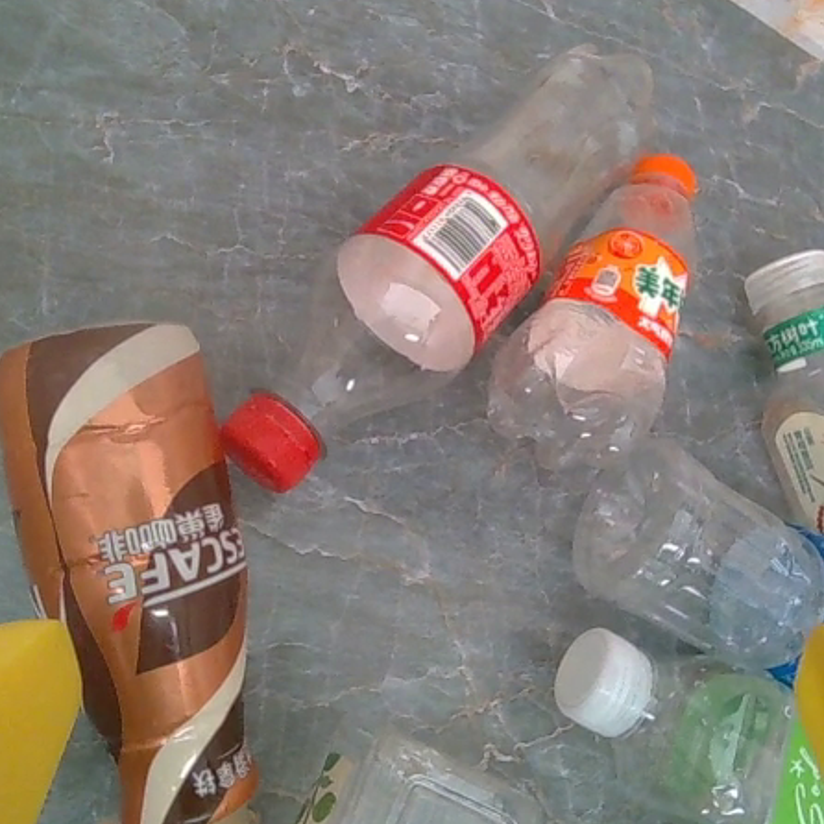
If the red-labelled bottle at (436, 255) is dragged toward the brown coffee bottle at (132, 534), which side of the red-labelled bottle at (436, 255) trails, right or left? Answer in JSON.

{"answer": "right"}

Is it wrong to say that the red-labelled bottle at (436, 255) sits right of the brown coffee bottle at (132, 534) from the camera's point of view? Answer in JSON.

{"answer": "no"}

